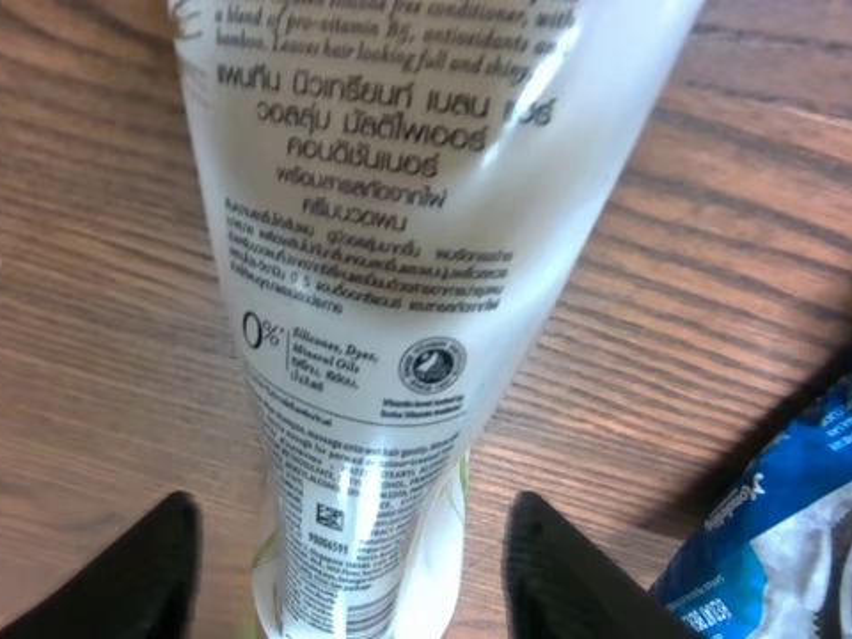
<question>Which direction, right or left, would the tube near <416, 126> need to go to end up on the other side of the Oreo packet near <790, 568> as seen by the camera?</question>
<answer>Right</answer>
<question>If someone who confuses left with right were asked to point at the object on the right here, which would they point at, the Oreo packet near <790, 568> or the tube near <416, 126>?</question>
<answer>The tube</answer>
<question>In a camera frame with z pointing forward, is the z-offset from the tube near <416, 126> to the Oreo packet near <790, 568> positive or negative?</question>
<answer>Positive</answer>
